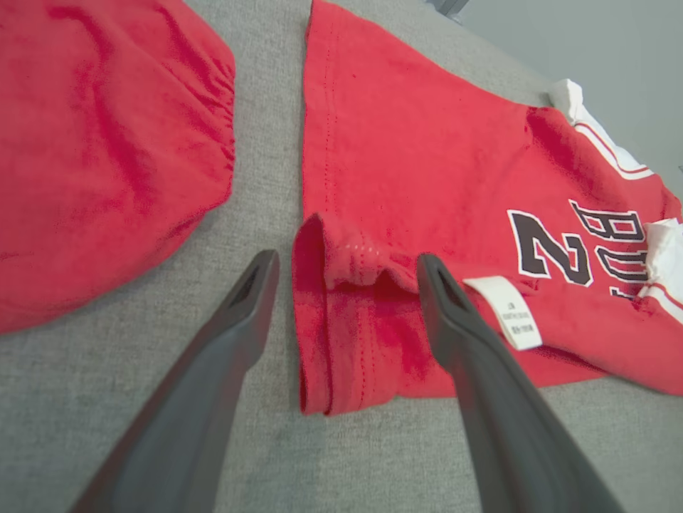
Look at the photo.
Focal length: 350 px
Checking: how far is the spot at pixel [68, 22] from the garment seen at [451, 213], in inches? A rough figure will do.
7 inches.
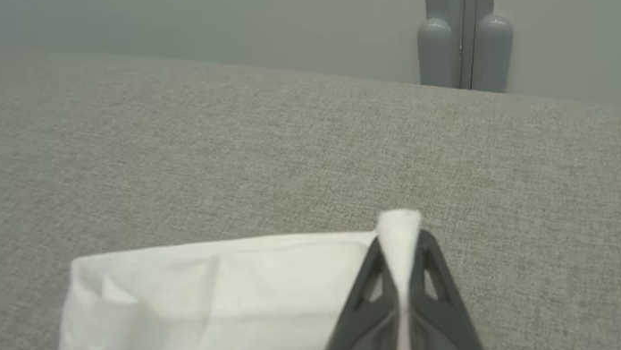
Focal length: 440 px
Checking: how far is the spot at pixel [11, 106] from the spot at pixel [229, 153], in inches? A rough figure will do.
5 inches.
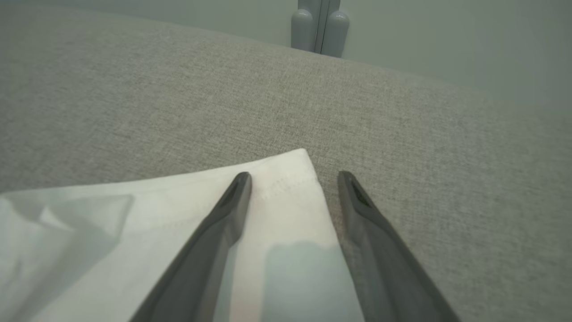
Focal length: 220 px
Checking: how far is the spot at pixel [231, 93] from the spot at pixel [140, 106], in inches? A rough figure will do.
2 inches.
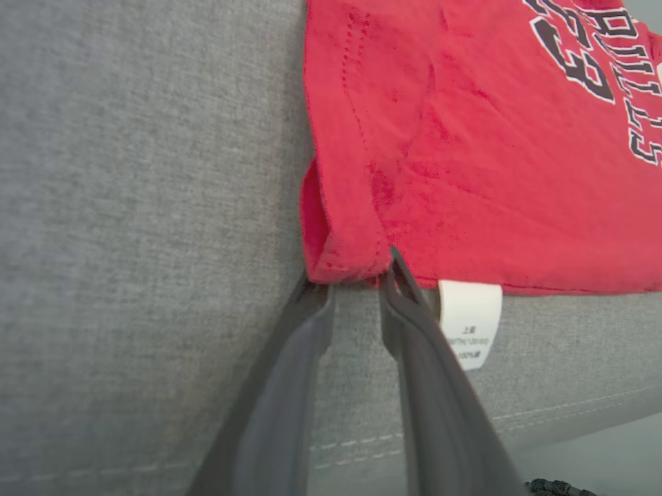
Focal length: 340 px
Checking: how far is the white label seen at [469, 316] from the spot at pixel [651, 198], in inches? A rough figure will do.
7 inches.
